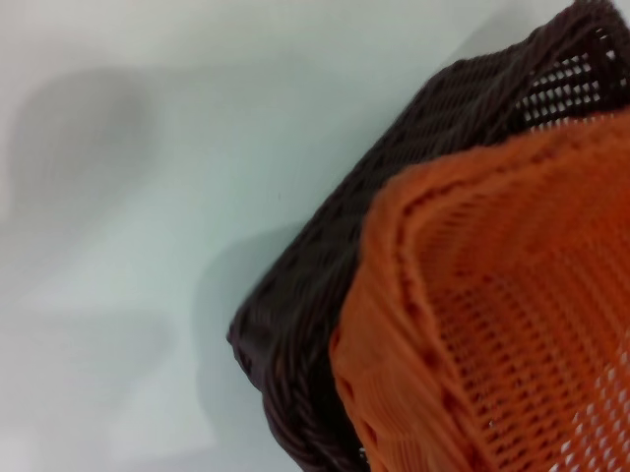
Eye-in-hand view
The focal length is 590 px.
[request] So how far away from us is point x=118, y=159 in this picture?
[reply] 27.6 cm.
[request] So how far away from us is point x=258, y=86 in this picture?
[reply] 30.5 cm.
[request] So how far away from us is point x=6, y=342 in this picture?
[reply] 25.8 cm.
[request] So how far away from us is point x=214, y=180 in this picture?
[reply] 29.9 cm.
